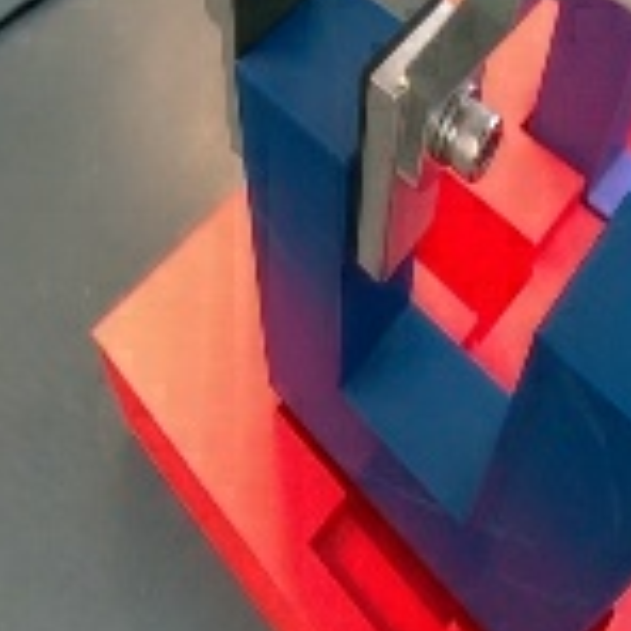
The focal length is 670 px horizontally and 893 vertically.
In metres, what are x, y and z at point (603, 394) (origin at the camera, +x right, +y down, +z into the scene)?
(0.044, 0.009, 0.103)

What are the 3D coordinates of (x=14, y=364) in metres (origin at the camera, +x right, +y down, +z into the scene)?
(-0.133, 0.016, 0.288)

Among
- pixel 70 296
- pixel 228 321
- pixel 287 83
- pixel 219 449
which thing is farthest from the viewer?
pixel 70 296

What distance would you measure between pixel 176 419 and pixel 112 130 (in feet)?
0.59

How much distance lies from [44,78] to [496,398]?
0.30 m

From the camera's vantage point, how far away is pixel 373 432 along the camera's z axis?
173 millimetres

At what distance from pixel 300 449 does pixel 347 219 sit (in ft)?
0.30

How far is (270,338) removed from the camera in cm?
18.9

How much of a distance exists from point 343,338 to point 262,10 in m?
0.06

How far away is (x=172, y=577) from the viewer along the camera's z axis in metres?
0.25

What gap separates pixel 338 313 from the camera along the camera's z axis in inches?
6.06

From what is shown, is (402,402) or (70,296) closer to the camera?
(402,402)

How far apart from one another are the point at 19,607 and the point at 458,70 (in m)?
0.22

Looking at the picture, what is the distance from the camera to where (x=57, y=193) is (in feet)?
1.08

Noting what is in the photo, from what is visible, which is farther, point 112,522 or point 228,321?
point 112,522

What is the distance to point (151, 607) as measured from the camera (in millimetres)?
243

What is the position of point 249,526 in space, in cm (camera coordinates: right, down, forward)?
(-2.0, 4.8, 20.0)

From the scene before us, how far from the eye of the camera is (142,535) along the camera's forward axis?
255 millimetres

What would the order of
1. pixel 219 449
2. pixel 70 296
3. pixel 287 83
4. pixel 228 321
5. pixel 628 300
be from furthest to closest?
pixel 70 296, pixel 228 321, pixel 219 449, pixel 287 83, pixel 628 300

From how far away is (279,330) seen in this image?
18.1 centimetres

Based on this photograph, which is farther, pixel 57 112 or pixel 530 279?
pixel 57 112

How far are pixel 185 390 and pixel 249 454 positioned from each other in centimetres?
2.8

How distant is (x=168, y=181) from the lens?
0.33 meters
